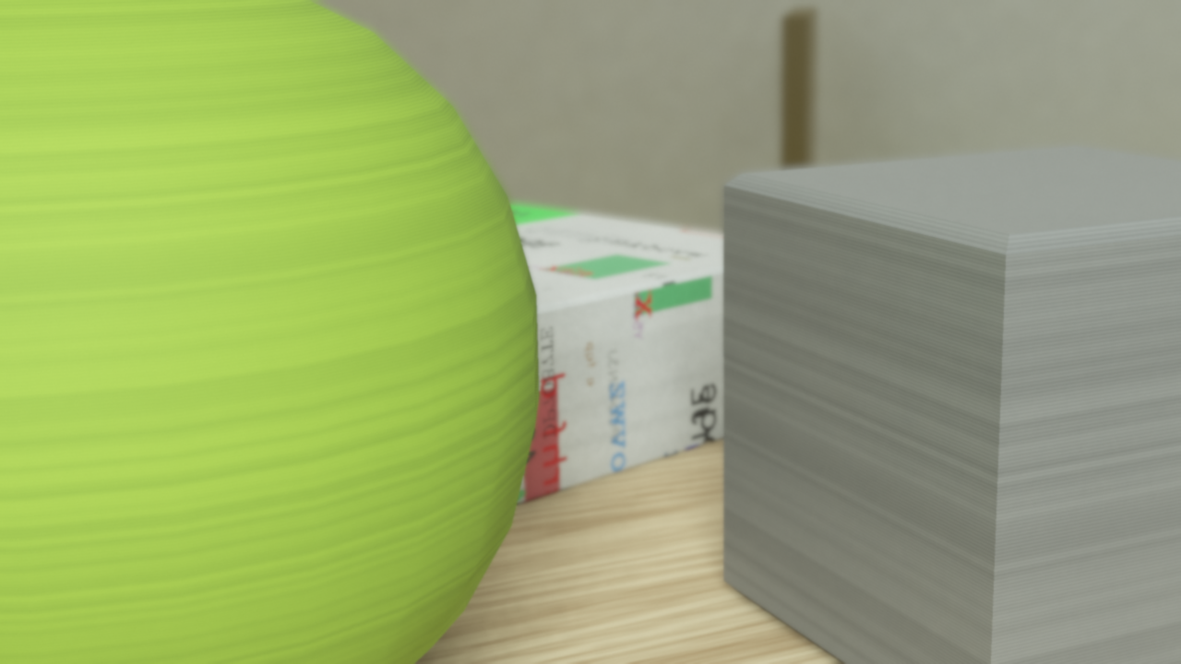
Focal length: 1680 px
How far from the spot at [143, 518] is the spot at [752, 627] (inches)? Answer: 3.4 inches
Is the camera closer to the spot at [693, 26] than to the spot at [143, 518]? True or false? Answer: False
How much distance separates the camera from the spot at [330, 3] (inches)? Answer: 164.9 inches
